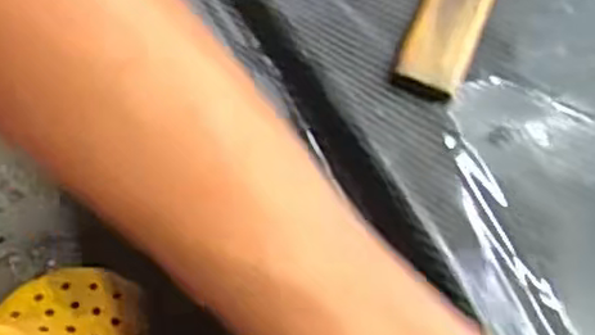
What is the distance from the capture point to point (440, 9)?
494 mm

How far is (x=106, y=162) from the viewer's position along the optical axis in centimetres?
24.0

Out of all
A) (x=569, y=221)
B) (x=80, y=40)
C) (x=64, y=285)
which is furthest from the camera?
(x=64, y=285)

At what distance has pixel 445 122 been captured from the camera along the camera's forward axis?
0.466 meters

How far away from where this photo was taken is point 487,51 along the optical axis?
50.0 cm

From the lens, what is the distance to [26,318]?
65.7 centimetres

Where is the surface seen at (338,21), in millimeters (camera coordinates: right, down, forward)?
(25, -89, 497)

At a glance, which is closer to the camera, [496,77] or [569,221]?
[569,221]

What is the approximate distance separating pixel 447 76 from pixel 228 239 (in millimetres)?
262

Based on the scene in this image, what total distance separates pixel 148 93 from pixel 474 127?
27.2cm

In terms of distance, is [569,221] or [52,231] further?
[52,231]

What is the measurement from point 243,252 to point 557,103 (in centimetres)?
28.9

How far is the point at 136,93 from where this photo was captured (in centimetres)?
23.2

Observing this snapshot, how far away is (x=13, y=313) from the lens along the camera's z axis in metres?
0.665

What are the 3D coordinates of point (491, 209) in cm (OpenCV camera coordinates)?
(10.1, 2.2, 44.3)

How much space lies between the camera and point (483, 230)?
43.8cm

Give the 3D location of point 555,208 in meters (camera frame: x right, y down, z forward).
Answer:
(0.135, 0.021, 0.444)

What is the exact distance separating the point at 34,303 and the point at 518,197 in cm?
41.5

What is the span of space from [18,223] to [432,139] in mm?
444

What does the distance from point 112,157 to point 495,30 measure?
330 mm

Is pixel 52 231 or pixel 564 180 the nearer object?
pixel 564 180

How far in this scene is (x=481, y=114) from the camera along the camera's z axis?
0.471 metres

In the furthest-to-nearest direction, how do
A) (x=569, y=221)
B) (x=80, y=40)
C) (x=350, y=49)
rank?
(x=350, y=49) → (x=569, y=221) → (x=80, y=40)
